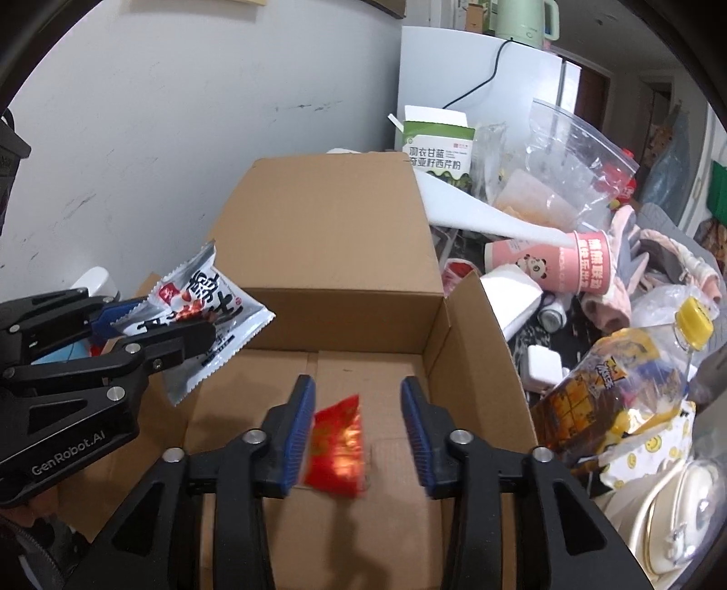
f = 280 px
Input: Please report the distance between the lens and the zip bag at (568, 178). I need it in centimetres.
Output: The zip bag at (568, 178) sits about 28.8 cm away.
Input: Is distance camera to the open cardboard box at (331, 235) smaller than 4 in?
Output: Nope.
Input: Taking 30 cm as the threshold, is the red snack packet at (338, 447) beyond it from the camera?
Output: Nope.
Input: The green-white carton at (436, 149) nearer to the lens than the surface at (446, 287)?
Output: Nope.
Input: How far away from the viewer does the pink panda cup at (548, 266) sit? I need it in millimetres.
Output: 284 mm or so.
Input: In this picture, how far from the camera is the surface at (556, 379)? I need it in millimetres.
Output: 233 mm.
